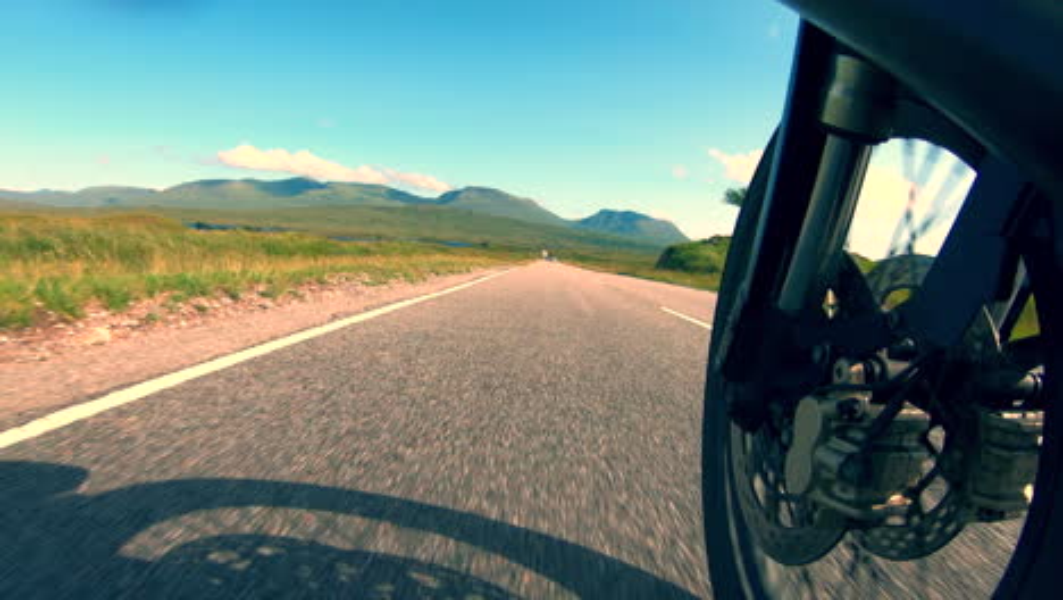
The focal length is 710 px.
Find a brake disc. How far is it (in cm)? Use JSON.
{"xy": [946, 501], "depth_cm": 68.4}
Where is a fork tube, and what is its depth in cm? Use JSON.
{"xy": [839, 173], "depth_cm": 68.8}
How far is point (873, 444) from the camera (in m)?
0.684
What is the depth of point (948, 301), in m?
0.684
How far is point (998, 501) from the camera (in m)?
0.682
